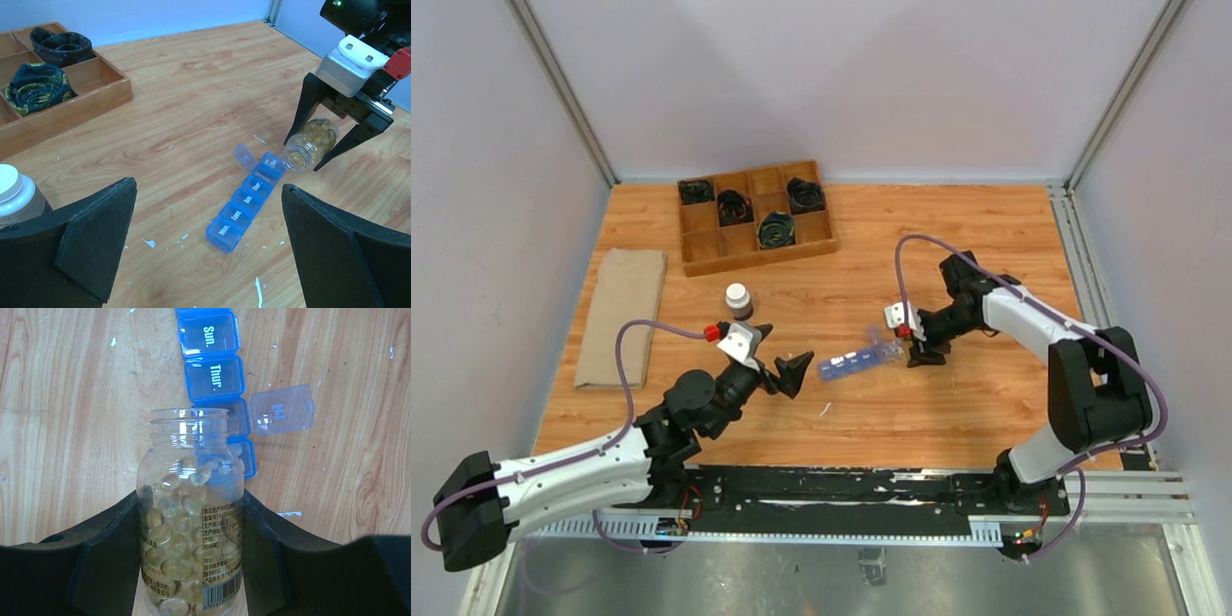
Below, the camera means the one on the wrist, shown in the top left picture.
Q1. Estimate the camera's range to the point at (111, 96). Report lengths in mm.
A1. 423mm

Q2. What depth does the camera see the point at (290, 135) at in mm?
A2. 351mm

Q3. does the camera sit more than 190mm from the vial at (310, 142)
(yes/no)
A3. yes

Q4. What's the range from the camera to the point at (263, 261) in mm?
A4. 304mm

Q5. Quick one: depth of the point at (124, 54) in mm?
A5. 567mm

